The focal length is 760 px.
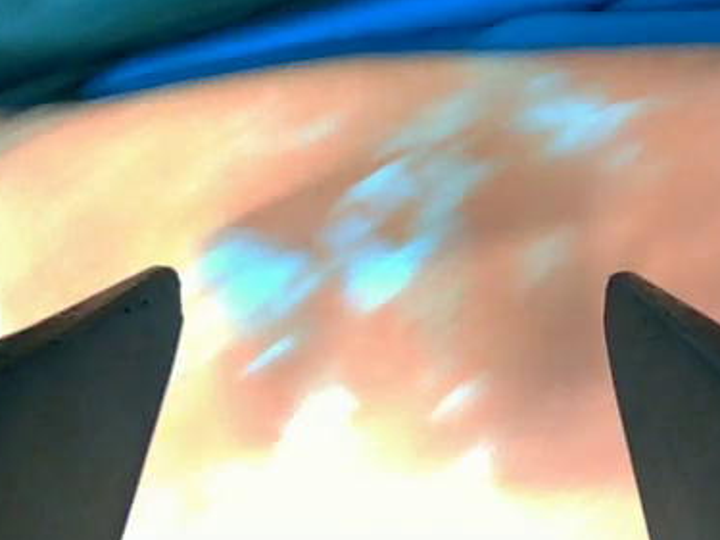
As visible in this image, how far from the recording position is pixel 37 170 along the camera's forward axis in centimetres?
15.4

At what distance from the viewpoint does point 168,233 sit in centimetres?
16.0

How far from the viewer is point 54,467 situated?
106 millimetres

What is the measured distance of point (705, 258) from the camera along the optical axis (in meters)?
0.150

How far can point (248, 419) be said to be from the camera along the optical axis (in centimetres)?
17.7

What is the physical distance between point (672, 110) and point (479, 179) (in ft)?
0.132

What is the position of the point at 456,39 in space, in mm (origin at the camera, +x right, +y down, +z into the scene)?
(21, -51, 161)

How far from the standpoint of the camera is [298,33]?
16.2cm

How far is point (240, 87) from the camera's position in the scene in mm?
151

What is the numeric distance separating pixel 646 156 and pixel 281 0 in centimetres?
8.4

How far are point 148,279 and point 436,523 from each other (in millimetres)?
90

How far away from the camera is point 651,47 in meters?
0.146

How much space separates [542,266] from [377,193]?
0.038 m

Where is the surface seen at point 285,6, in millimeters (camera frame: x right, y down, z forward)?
(-16, -58, 162)

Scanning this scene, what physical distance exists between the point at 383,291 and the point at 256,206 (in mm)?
32

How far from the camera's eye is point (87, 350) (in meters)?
0.114

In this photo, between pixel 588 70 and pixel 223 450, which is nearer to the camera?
pixel 588 70

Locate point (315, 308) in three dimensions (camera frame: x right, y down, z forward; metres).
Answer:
(-0.009, 0.008, 0.168)
